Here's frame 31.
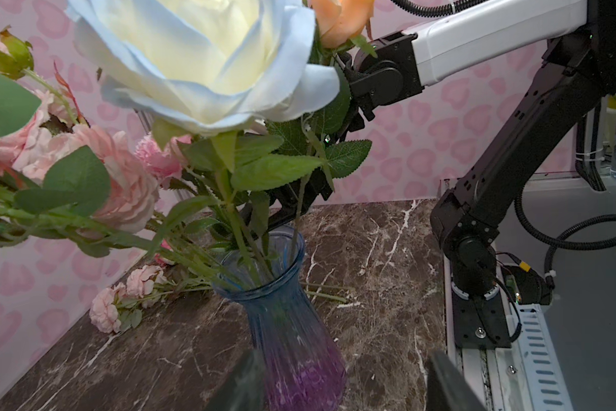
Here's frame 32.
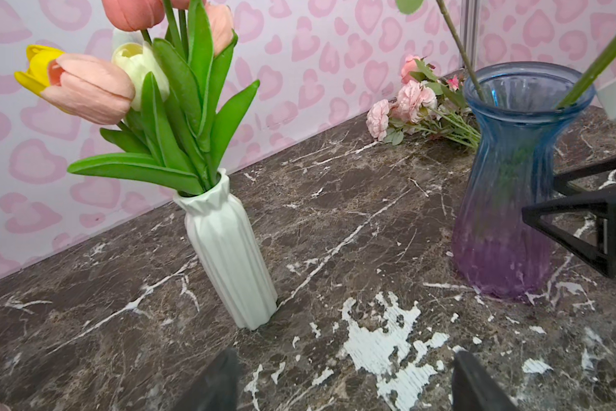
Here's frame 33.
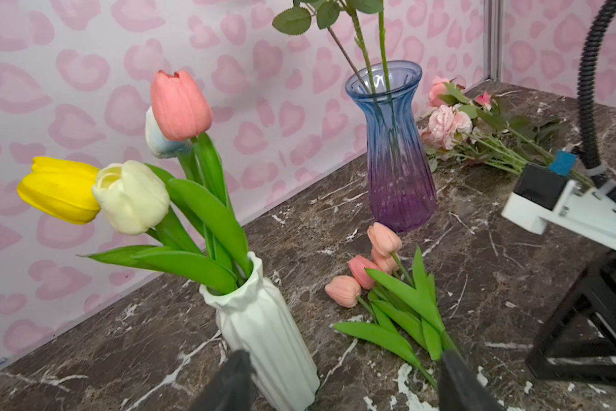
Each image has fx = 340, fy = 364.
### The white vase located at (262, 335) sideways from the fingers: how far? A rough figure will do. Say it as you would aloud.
left three inches

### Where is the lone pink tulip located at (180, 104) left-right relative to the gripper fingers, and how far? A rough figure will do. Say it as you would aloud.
left four inches

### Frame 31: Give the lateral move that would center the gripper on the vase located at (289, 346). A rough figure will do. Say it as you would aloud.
left two inches

